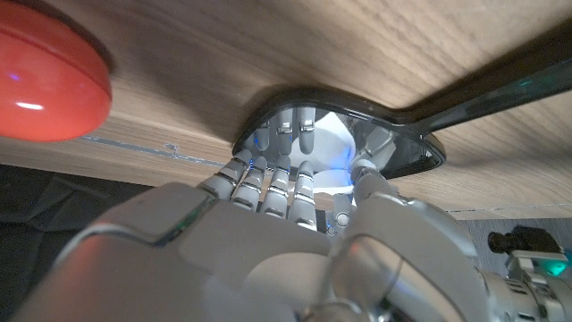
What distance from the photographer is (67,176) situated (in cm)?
39.1

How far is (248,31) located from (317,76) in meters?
0.040

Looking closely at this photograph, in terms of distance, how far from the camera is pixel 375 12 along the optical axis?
7.5cm

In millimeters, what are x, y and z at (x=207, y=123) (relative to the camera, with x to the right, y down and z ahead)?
(-67, -33, 162)

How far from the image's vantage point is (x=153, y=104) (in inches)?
5.58

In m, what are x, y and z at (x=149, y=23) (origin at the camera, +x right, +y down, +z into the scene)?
(-0.060, -0.057, 0.085)

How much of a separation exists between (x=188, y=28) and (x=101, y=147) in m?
0.229

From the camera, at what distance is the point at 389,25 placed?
0.261ft

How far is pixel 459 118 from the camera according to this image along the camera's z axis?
0.119 meters

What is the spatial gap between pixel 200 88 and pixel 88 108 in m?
0.053

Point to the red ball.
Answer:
(49, 85)

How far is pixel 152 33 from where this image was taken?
90mm

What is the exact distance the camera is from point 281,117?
0.121 m

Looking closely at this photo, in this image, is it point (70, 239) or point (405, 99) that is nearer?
point (405, 99)

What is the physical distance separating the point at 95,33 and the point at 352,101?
0.423ft

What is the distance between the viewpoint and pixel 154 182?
0.407 m

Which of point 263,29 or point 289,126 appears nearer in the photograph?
point 263,29

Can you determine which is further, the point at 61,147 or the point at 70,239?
the point at 70,239
